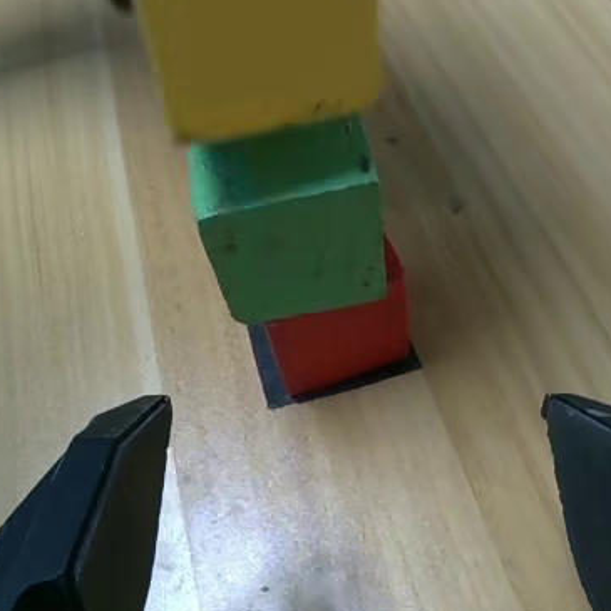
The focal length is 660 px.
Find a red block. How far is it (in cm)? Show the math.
Position in the image: (322, 350)
Edge pixels: (271, 346), (405, 294)
Size in pixels = √((405 − 271)² + (346 − 294)²) = 144 px
True size ≈ 4.0 cm
Distance = focal length × true size / size in pixels = 660 × 4.0 / 144 = 18.3 cm
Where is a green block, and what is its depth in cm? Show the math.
Position in the image: (285, 200)
Edge pixels: (201, 238), (379, 206)
Size in pixels = √((379 − 201)² + (238 − 206)²) = 181 px
True size ≈ 4.1 cm
Distance = focal length × true size / size in pixels = 660 × 4.1 / 181 = 15.0 cm
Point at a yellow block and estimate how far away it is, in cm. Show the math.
Position in the image: (251, 62)
Edge pixels: (156, 66), (379, 66)
Size in pixels = 379 − 156 = 223 px
True size ≈ 4.2 cm
Distance = focal length × true size / size in pixels = 660 × 4.2 / 223 = 12.4 cm
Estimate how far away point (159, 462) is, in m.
0.122
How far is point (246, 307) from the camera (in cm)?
17.0
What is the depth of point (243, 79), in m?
0.123
